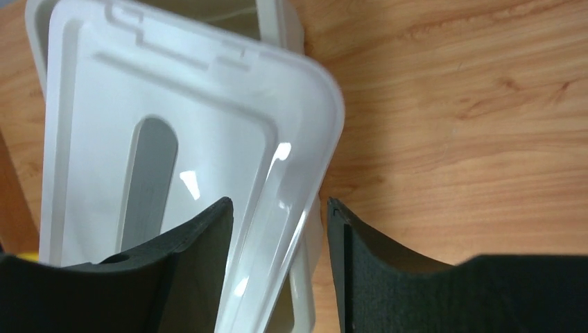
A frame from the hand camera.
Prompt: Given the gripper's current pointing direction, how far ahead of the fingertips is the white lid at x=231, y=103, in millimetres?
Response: 57 millimetres forward.

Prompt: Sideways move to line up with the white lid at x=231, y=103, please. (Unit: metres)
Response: About 0.029 metres left.

